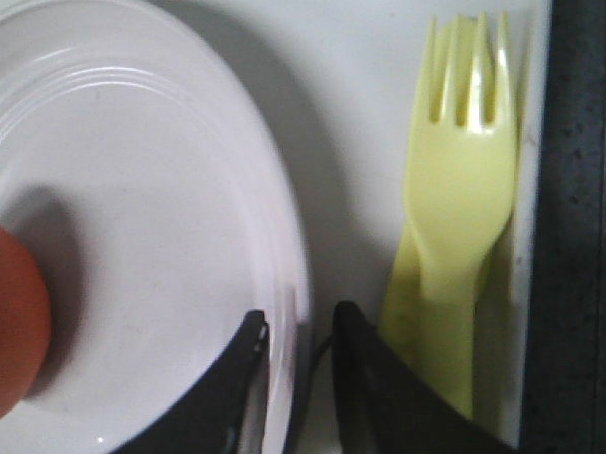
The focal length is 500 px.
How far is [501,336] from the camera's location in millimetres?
113

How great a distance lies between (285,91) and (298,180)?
28 millimetres

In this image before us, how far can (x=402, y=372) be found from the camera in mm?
84

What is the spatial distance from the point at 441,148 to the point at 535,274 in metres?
0.038

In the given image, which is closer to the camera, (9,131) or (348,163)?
(348,163)

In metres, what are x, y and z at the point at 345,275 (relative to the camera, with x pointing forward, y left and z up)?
(0.137, -0.012, -0.013)

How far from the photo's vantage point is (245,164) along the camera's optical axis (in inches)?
5.87

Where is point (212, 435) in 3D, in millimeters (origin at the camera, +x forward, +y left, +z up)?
(68, 12, -28)

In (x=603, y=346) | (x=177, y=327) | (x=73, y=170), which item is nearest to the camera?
(x=603, y=346)

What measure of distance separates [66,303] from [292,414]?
0.099 meters

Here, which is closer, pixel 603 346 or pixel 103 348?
pixel 603 346

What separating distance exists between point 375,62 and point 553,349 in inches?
3.39

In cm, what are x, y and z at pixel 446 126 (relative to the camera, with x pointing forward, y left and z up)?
(12.0, -3.5, 2.4)

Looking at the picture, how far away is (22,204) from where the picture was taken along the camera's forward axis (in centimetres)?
19.1

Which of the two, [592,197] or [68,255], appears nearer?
[592,197]

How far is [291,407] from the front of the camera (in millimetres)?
122

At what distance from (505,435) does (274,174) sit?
0.086 metres

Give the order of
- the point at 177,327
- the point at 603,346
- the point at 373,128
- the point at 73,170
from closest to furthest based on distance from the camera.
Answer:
the point at 603,346, the point at 373,128, the point at 177,327, the point at 73,170

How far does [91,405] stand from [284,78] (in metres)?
0.125

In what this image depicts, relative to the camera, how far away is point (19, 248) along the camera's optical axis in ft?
0.536

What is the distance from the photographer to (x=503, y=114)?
11.5 cm

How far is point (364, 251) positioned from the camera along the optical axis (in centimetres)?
13.6

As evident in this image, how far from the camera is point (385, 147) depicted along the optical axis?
5.33 inches
